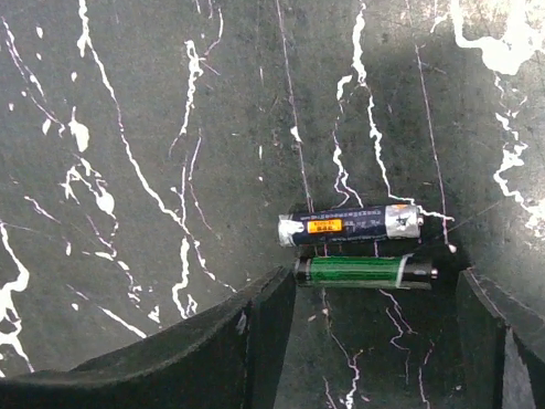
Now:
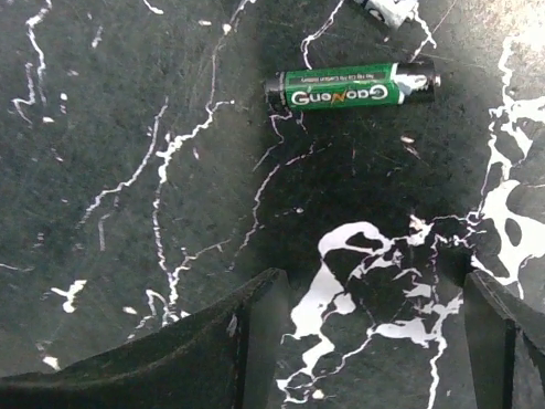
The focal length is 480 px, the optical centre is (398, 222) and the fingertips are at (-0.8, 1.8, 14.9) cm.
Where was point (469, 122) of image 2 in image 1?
[519, 244]
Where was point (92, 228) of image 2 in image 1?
out of view
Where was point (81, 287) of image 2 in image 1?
out of view
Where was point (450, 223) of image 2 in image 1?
out of view
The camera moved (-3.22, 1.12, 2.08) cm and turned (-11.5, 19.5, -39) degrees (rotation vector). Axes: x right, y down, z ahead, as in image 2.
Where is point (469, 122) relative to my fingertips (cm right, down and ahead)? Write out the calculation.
In image 1: (519, 244)
Lens distortion: small
Corrected for the turn = (519, 244) rotated by (11.5, -19.5, 39) degrees = (357, 171)
Parallax in x = 357 - 469 = -112 px
Pixels from centre = 357 - 398 = -41 px
Depth = (focal length * move right - pixels from centre * move ahead) / parallax = (480 * (-3.22) - (-41) * 2.08) / (-112) = (-1545.6 - (-85.28)) / (-112) = -1460.32 / (-112) = 13.0 cm
Right of the camera = (x - centre x) * depth / focal length = (469 - 398) * 13.0 / 480 = 1.9 cm
Down from the camera = (y - centre y) * depth / focal length = (122 - 222) * 13.0 / 480 = -2.7 cm
Offset = (right, down, depth) - fingertips = (1.9, -2.7, 13.0) - (-0.8, 1.8, 14.9) = (2.7, -4.5, -1.9) cm
Between the fingers? no
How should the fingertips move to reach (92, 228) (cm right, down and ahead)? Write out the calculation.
In image 1: out of view, so can't triangulate
Depth: about 14.8 cm
Right of the camera = (x - centre x) * depth / focal length = (92 - 398) * 14.8 / 480 = -9.4 cm
Down from the camera = (y - centre y) * depth / focal length = (228 - 222) * 14.8 / 480 = 0.2 cm
Offset = (right, down, depth) - fingertips = (-9.4, 0.2, 14.8) - (-0.8, 1.8, 14.9) = (-8.6, -1.6, -0.1) cm
Between the fingers? no
